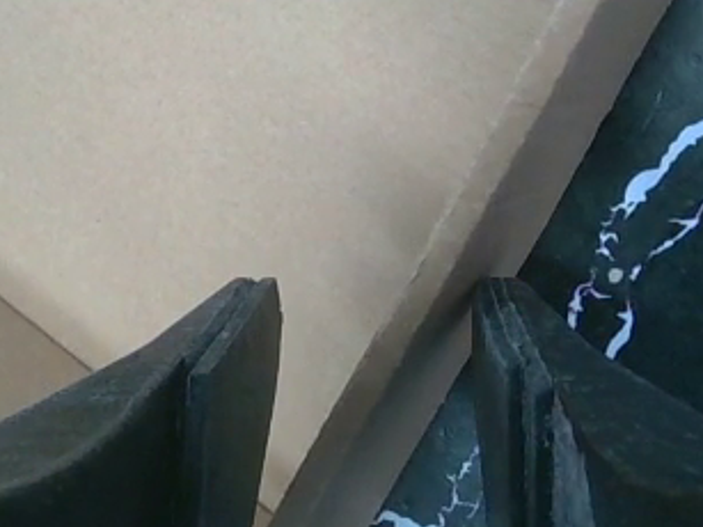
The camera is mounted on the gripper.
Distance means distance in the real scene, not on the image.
the spot at pixel (x=310, y=319) to the spot at pixel (x=111, y=161) dist	0.06 meters
the spot at pixel (x=111, y=161) observed depth	0.22 meters
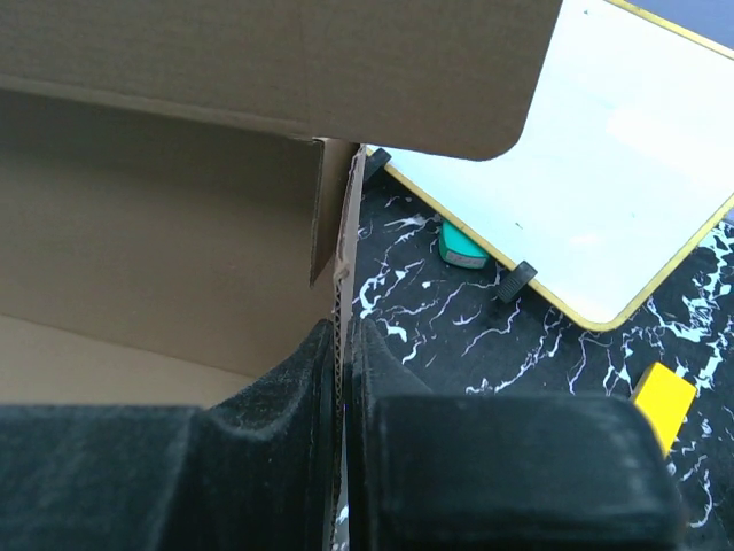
the spot at pixel (x=664, y=346) to the spot at pixel (x=25, y=284) dist	0.41 meters
the spot at pixel (x=664, y=346) observed depth	0.33 meters
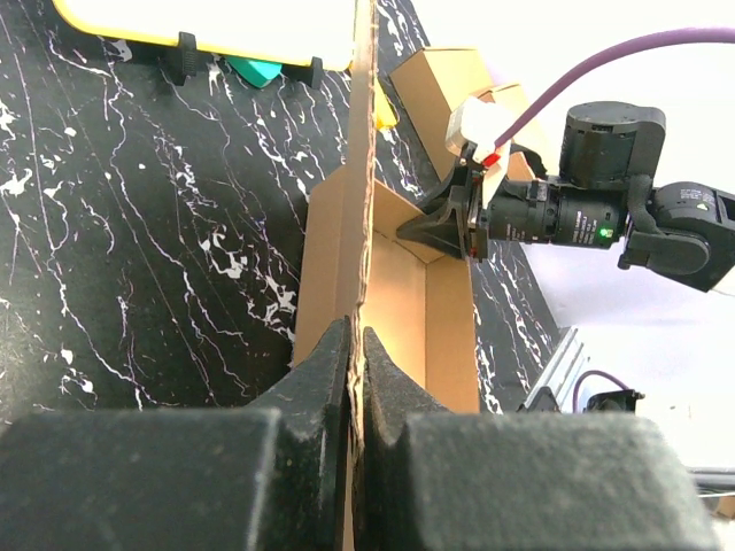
the spot at pixel (x=639, y=56) to the spot at pixel (x=613, y=270) dist	0.32 meters
the spot at pixel (x=639, y=56) observed depth	0.62 meters
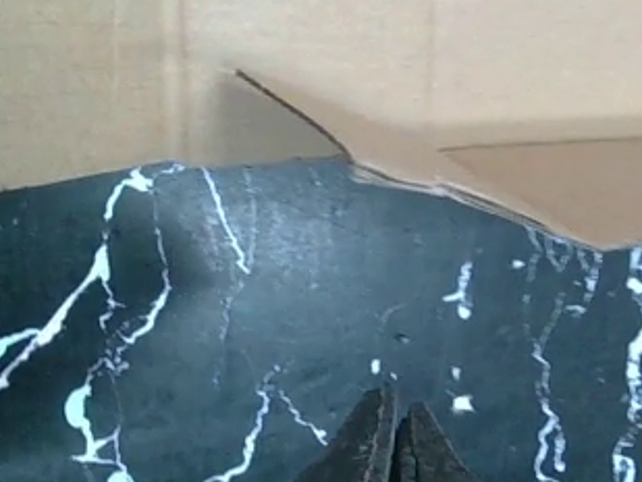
the spot at pixel (x=510, y=283) to the spot at pixel (x=256, y=125) dist	0.09 meters
the spot at pixel (x=510, y=283) observed depth	0.23 meters
